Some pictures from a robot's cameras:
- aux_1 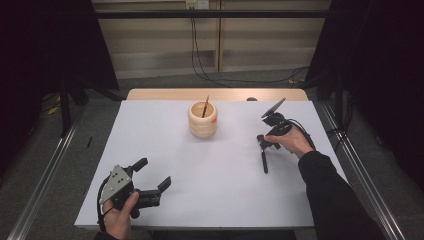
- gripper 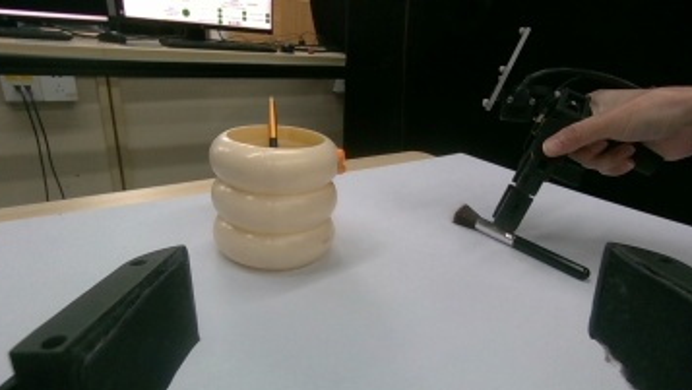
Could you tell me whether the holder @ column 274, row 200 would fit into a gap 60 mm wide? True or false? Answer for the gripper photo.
False
